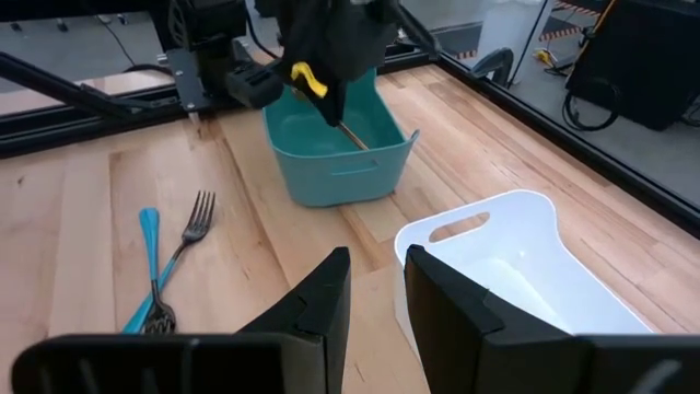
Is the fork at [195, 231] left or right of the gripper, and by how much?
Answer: Left by 6.3in
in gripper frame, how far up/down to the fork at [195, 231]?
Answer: Down by 3.8in
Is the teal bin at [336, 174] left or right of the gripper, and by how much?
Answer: Left by 0.8in
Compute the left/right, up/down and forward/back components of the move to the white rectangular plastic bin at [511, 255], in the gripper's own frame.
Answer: Right by 5.4in, down by 4.1in, forward by 7.3in
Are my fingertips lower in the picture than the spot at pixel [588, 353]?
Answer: No
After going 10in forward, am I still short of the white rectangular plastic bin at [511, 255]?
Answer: No
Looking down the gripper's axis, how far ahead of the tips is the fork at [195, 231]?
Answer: ~8.6in
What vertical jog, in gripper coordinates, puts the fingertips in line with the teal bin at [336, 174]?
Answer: Down by 1.6in
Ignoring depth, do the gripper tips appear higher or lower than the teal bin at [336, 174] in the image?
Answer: Lower
